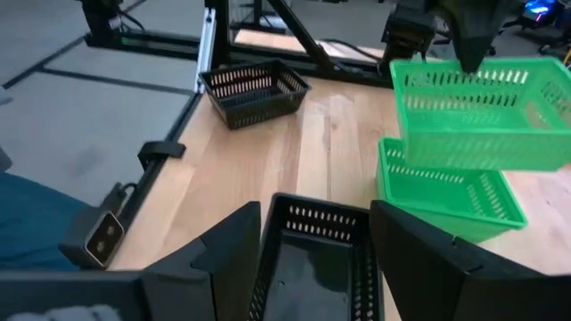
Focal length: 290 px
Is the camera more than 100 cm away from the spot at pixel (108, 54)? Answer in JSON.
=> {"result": true}
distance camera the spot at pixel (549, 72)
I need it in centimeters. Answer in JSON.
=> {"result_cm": 27.5}
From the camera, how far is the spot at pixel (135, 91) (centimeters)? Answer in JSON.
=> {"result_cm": 188.3}
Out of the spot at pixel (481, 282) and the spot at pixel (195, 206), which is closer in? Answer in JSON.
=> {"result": "spot at pixel (481, 282)"}
